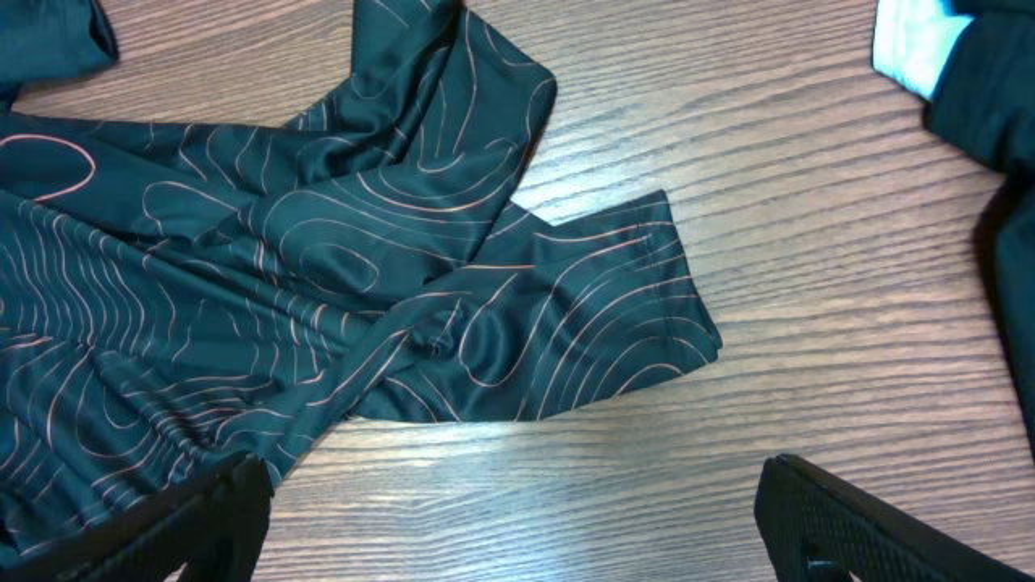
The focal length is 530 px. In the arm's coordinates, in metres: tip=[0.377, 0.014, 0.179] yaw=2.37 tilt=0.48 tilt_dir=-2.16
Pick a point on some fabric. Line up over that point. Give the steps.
Fabric: pixel (270, 282)
Going straight down, the gripper lands at: (546, 371)
Gap right in the image ~ -0.158 m
Gap up in the image ~ 0.047 m
Image right, in the arm's axes = (cos(yaw), sin(yaw)) = (cos(2.37), sin(2.37)) = (-0.717, 0.697)
Image up, in the arm's axes = (-sin(yaw), cos(yaw)) = (-0.697, -0.717)
Move = gap right * image right + gap up * image up = -0.158 * (-0.717, 0.697) + 0.047 * (-0.697, -0.717) = (0.081, -0.144) m
Goal = tip + move = (0.377, 0.014) + (0.081, -0.144) = (0.458, -0.130) m
Distance to move = sqrt(0.081**2 + (-0.144)**2) = 0.165 m
Lined up to begin with (within 0.02 m)? 0.165 >= 0.02, so no
